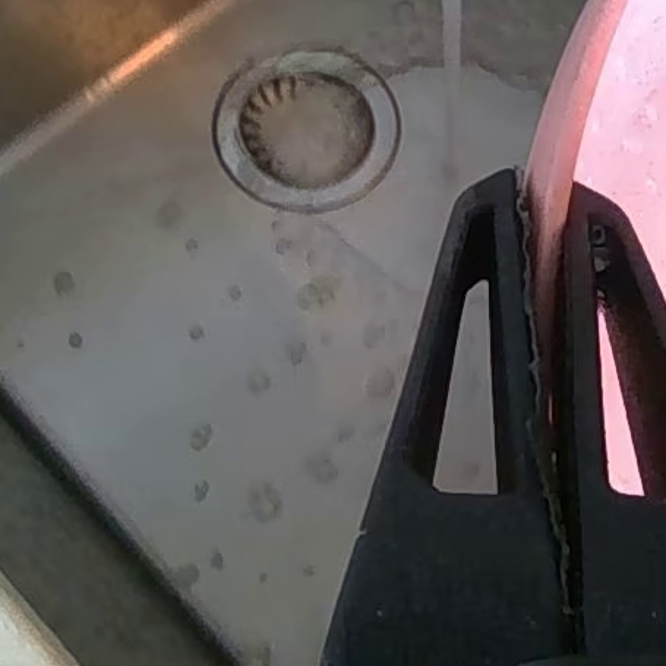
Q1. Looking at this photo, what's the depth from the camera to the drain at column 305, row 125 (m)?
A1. 0.625m

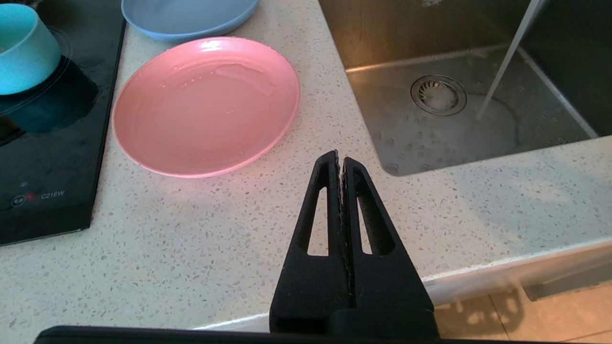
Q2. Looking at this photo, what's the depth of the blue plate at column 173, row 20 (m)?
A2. 0.462m

